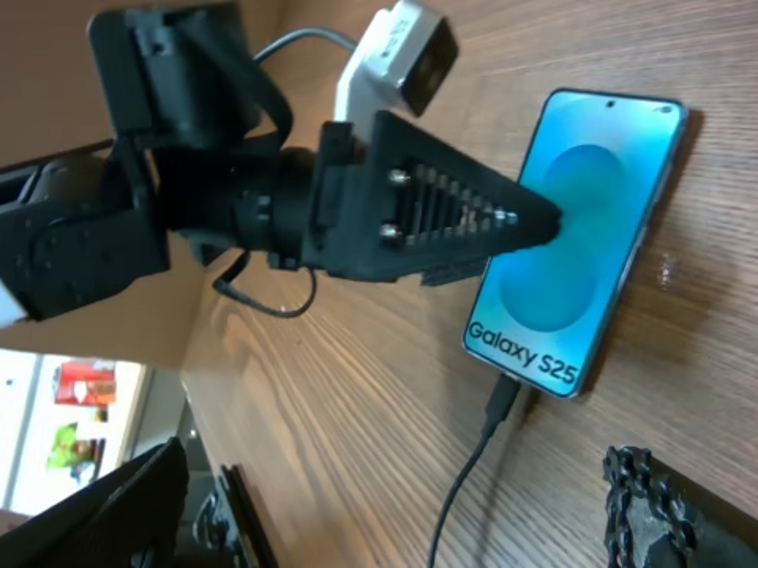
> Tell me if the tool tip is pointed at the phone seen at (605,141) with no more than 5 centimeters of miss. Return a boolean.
false
